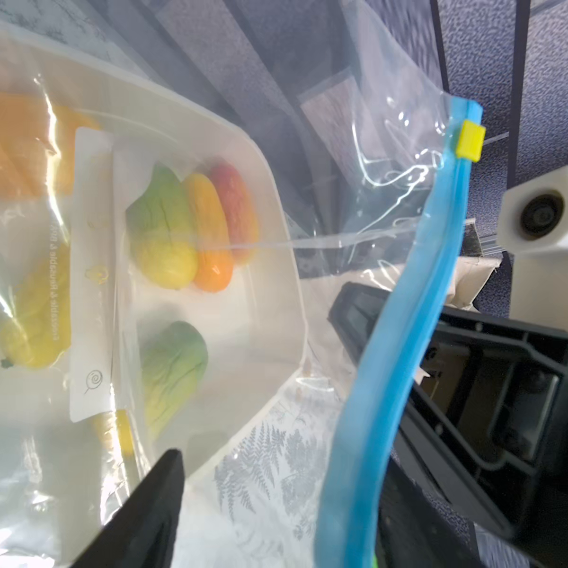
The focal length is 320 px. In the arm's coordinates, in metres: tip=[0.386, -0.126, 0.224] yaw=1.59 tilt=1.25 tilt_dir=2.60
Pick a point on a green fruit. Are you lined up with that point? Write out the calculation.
Green fruit: at (165, 267)
Where the gripper would land, going straight down: (270, 462)
Gap right in the picture: about 0.078 m, ignoring height (the point only appears left of the landing spot because of the viewpoint)
Gap up in the picture: about 0.147 m
Picture right, in the arm's axes = (cos(yaw), sin(yaw)) = (cos(1.59), sin(1.59)) = (-0.019, 1.000)
Picture up, in the arm's axes = (-sin(yaw), cos(yaw)) = (-1.000, -0.019)
Move = gap right * picture right + gap up * picture up = 0.078 * (-0.019, 1.000) + 0.147 * (-1.000, -0.019) = (-0.148, 0.075) m
Goal = tip + move = (0.386, -0.126) + (-0.148, 0.075) = (0.238, -0.051) m
Distance to move = sqrt((-0.148)^2 + 0.075^2) = 0.166 m
Lined up (within 0.02 m)? 0.166 >= 0.02, so no
